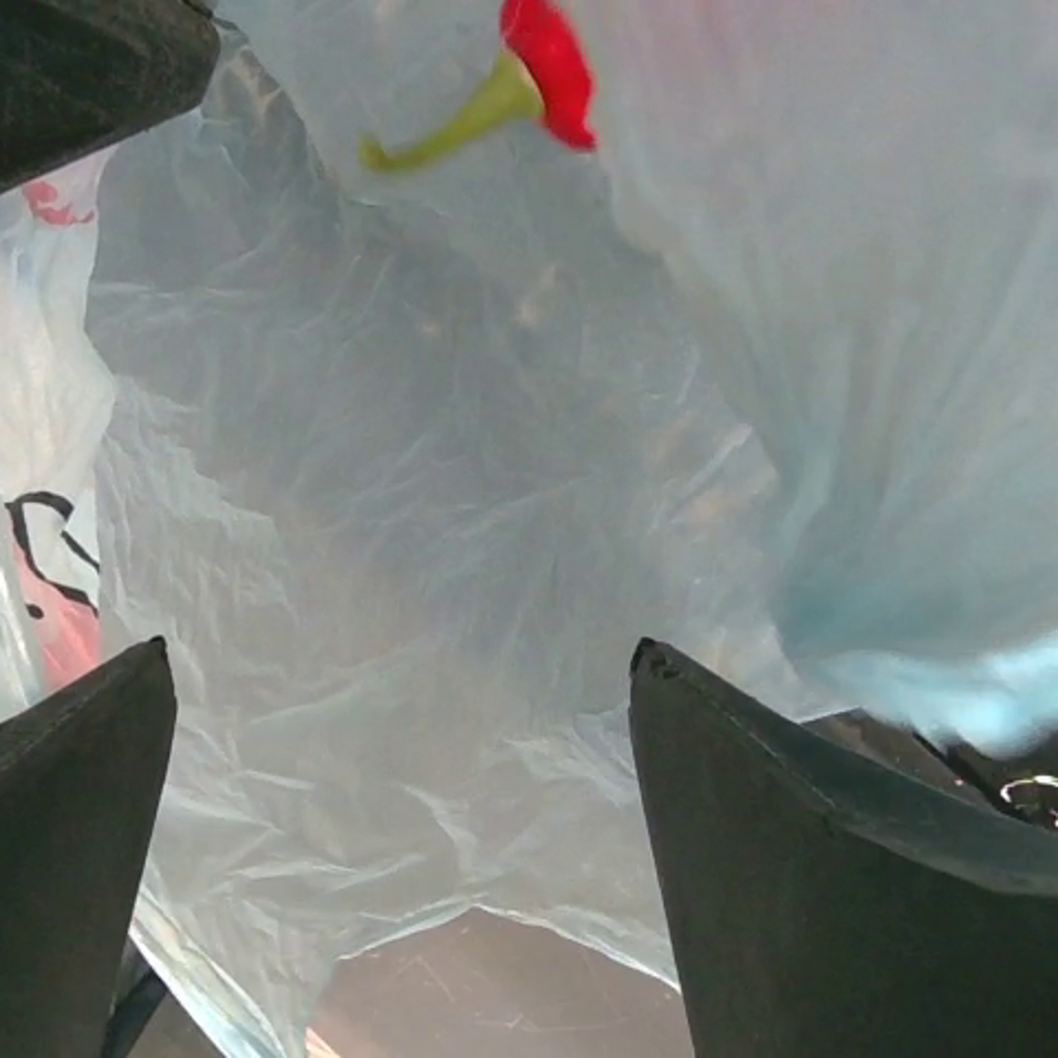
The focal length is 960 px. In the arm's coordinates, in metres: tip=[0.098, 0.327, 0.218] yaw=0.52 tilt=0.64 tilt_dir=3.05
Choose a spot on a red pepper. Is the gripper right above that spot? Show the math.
Red pepper: pixel (536, 87)
Where the gripper would land: (712, 319)
Gap right in the image ≈ -0.064 m
Gap up in the image ≈ 0.064 m
Image right, in the arm's axes = (cos(yaw), sin(yaw)) = (cos(0.52), sin(0.52)) = (0.868, 0.497)
Image up, in the arm's axes = (-sin(yaw), cos(yaw)) = (-0.497, 0.868)
Move = gap right × image right + gap up × image up = -0.064 × (0.868, 0.497) + 0.064 × (-0.497, 0.868) = (-0.087, 0.024) m
Goal = tip + move = (0.098, 0.327) + (-0.087, 0.024) = (0.011, 0.351) m
Length of the move = √((-0.087)² + 0.024²) = 0.090 m
Lined up (within 0.02 m)? 0.090 ≥ 0.02, so no
